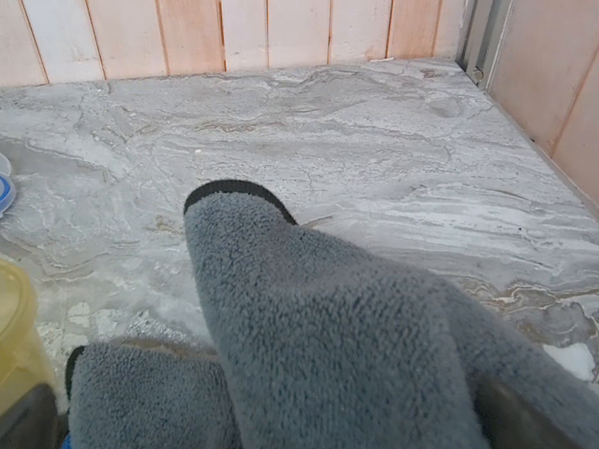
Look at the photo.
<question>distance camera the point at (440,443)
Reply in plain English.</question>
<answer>9.5 centimetres, roughly.</answer>
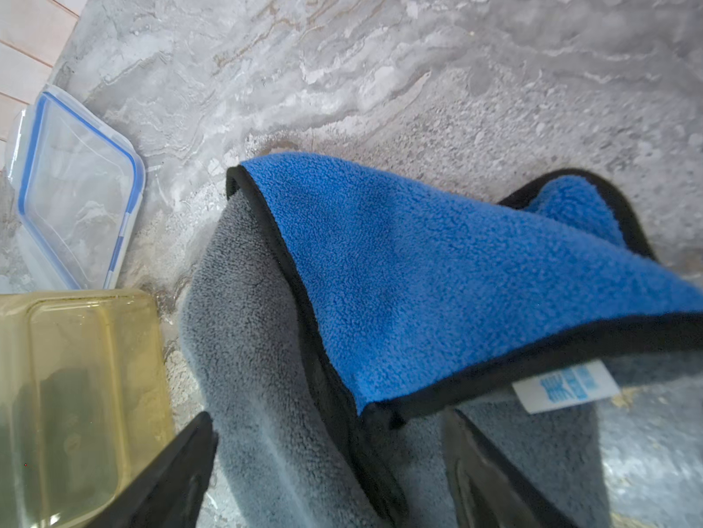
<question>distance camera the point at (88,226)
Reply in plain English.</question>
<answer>29.3 centimetres, roughly.</answer>
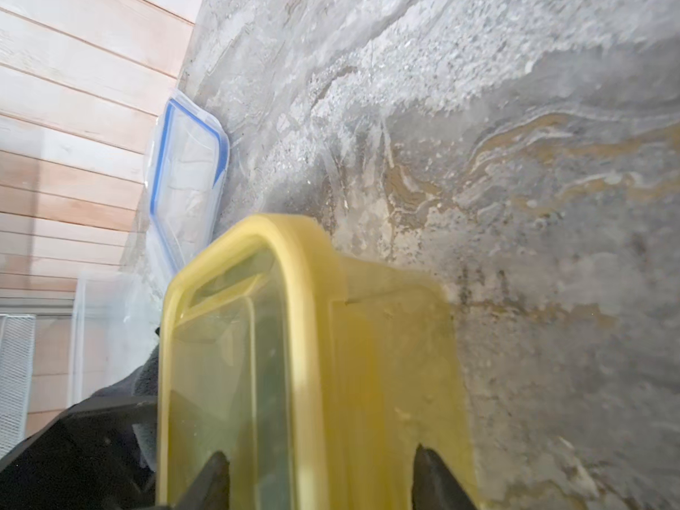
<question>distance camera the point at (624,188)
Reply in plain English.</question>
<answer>10.0 centimetres, roughly.</answer>
